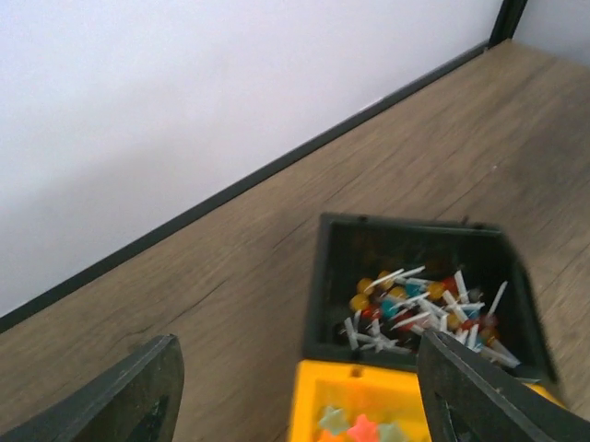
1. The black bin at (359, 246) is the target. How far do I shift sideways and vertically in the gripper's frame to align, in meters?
0.051 meters to the right, 0.075 meters down
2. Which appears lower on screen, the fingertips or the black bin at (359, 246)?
the fingertips
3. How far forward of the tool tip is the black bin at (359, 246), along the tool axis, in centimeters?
20.0 centimeters
